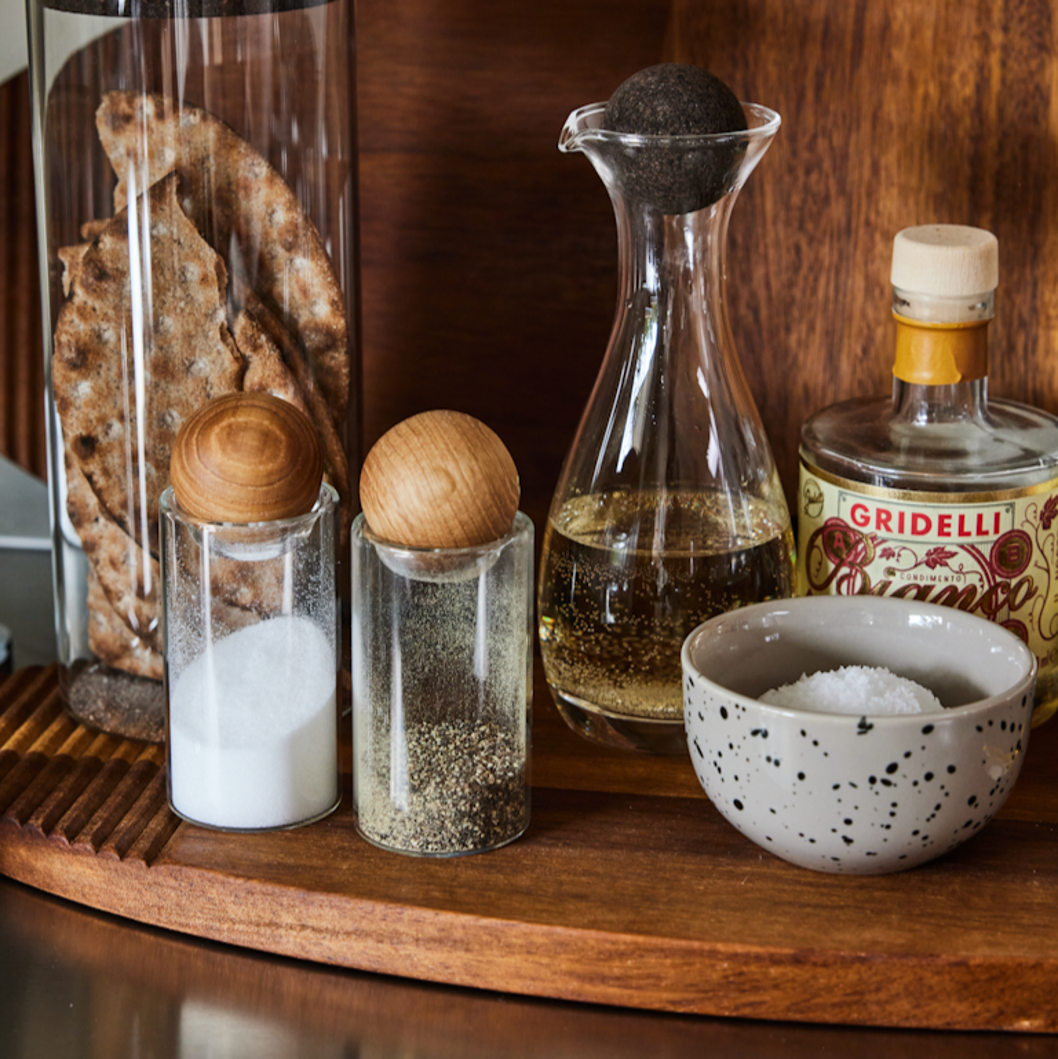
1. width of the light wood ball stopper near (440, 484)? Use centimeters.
4.2
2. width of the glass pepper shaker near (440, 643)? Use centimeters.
4.9
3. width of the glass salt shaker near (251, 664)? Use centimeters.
4.8
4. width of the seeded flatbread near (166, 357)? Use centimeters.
5.7
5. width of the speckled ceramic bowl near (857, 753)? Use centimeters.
9.1
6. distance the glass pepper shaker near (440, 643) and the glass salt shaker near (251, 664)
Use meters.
0.055
